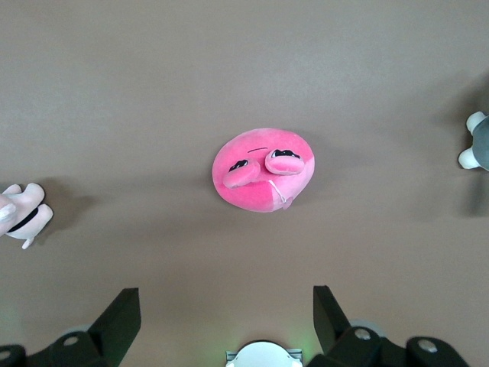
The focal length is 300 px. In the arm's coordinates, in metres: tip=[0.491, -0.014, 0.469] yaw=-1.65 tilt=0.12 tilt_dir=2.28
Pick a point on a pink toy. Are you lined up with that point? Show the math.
Pink toy: pixel (263, 167)
Where the gripper would land: (254, 181)
Gap right in the picture: about 0.016 m
Gap up in the picture: about 0.024 m
Picture right, in the arm's axes = (cos(yaw), sin(yaw)) = (cos(-1.65), sin(-1.65)) = (-0.079, -0.997)
Picture up, in the arm's axes = (-sin(yaw), cos(yaw)) = (0.997, -0.079)
Move = gap right * picture right + gap up * picture up = 0.016 * (-0.079, -0.997) + 0.024 * (0.997, -0.079) = (0.023, -0.018) m
New position = tip + move = (0.491, -0.014) + (0.023, -0.018) = (0.514, -0.032) m
Length of the move = sqrt(0.023^2 + (-0.018)^2) = 0.029 m
Lined up (within 0.02 m)? 0.029 >= 0.02, so no
